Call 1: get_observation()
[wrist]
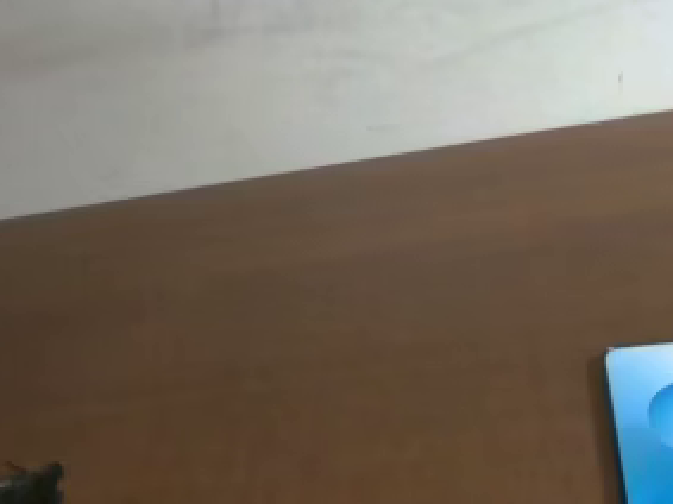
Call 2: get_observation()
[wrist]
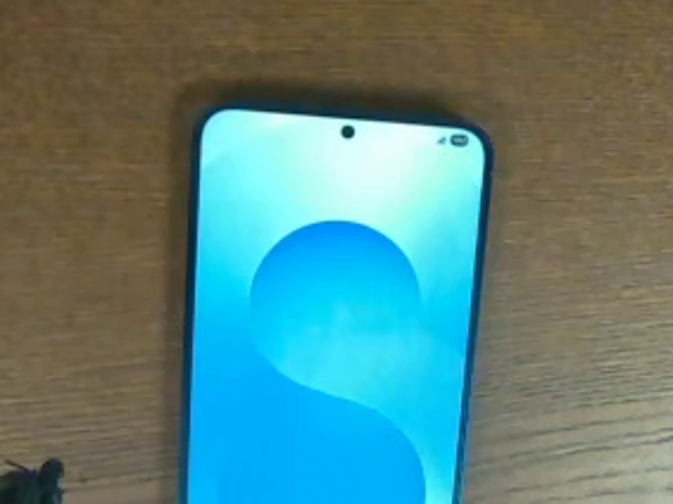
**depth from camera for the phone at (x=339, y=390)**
The depth is 20.8 centimetres.

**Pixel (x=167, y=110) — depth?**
It's 20.4 centimetres away.

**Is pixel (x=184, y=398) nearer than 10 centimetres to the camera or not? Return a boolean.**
false

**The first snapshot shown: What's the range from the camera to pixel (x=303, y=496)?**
33.9 centimetres.

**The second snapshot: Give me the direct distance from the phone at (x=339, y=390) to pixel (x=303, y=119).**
Close to 7.2 centimetres.

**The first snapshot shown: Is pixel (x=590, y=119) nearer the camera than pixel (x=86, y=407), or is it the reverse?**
Pixel (x=86, y=407), by the look of it.

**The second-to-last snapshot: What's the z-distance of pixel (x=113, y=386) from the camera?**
Around 44.5 centimetres.

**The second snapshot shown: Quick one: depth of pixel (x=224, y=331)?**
Approximately 20.5 centimetres.

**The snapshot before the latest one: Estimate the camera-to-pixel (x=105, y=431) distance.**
It's roughly 41.2 centimetres from the lens.

